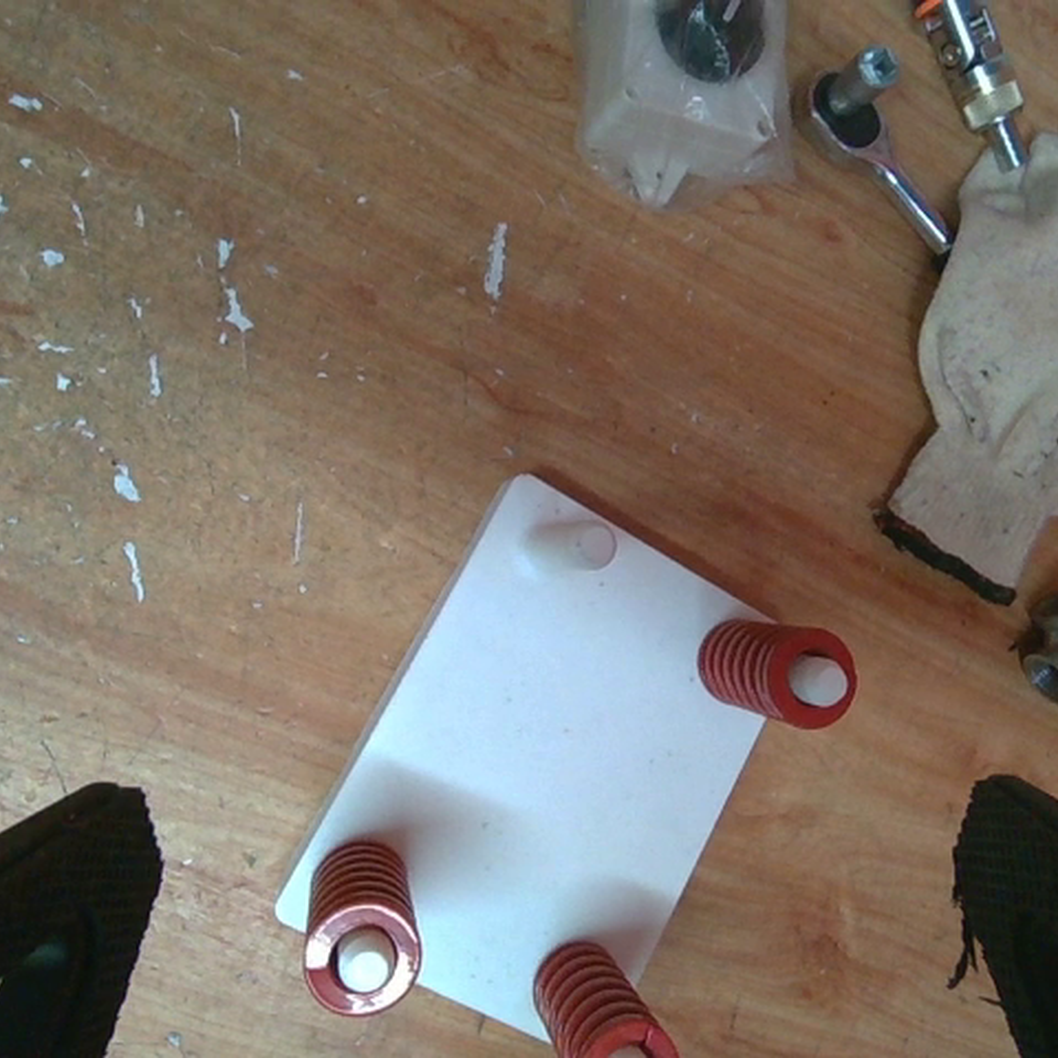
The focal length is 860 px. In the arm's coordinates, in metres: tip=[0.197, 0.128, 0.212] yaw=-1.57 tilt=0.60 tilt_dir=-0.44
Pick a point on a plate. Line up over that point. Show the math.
Plate: pixel (534, 706)
Spot straight below the gripper: (407, 666)
Offset right in the image ~ 0.042 m
Offset up in the image ~ -0.014 m
Image right, in the arm's axes = (cos(yaw), sin(yaw)) = (cos(-1.57), sin(-1.57)) = (0.001, -1.000)
Image up, in the arm's axes = (-sin(yaw), cos(yaw)) = (1.000, 0.001)
Move = offset right * image right + offset up * image up = 0.042 * (0.001, -1.000) + (-0.014) * (1.000, 0.001) = (-0.014, -0.042) m
Target = tip + move = (0.197, 0.128) + (-0.014, -0.042) = (0.183, 0.086) m
Distance to move = sqrt((-0.014)**2 + (-0.042)**2) = 0.044 m
Lined up to begin with (within 0.02 m)? 0.044 >= 0.02, so no
